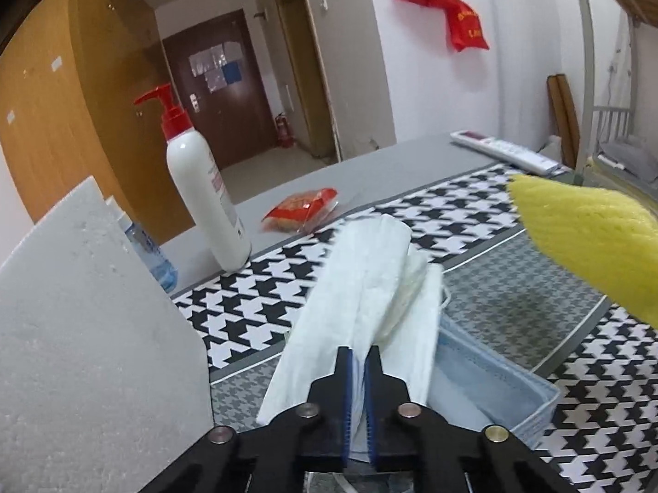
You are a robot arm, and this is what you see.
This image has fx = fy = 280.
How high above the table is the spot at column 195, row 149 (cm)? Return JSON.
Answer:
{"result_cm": 12.9}
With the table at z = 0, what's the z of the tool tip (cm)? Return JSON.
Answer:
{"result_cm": 4.6}
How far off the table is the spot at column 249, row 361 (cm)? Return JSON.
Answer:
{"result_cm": 0.0}
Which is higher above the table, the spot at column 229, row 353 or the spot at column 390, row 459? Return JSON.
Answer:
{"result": "spot at column 390, row 459"}
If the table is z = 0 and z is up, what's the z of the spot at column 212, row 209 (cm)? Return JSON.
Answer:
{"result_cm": 7.2}
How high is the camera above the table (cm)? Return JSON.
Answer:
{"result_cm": 16.1}
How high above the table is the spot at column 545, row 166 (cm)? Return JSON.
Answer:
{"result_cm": 1.6}
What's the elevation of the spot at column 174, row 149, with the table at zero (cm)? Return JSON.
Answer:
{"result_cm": 13.7}
